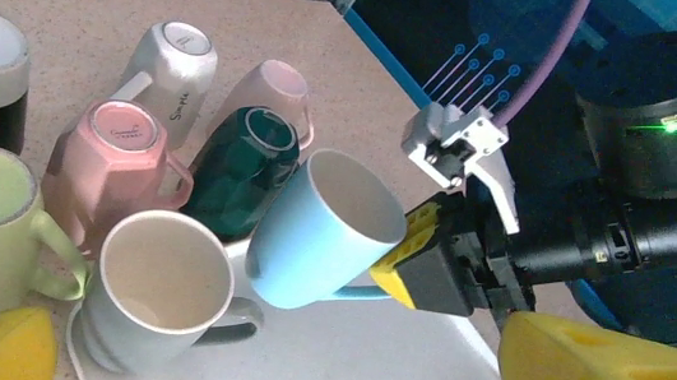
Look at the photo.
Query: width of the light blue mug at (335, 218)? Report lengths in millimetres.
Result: 87 mm.
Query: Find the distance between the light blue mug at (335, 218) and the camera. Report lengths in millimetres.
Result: 297 mm.
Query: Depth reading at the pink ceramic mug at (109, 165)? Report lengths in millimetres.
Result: 318 mm.
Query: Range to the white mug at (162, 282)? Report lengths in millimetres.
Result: 323 mm.
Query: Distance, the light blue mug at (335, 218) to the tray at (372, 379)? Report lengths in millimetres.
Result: 214 mm.
